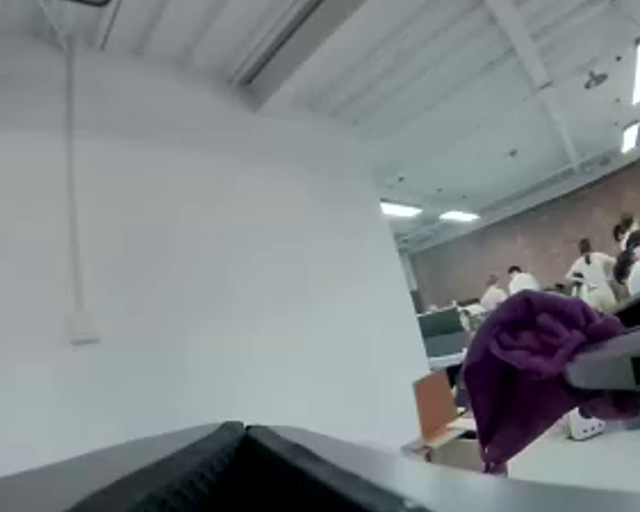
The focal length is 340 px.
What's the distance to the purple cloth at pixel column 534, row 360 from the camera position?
Close to 0.209 metres.
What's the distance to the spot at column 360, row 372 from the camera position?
Close to 1.734 metres.
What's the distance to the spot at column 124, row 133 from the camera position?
Close to 1.177 metres.
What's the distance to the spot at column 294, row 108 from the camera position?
Close to 2.084 metres.
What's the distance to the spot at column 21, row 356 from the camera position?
Close to 0.720 metres.
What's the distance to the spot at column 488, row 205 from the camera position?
Close to 5.663 metres.
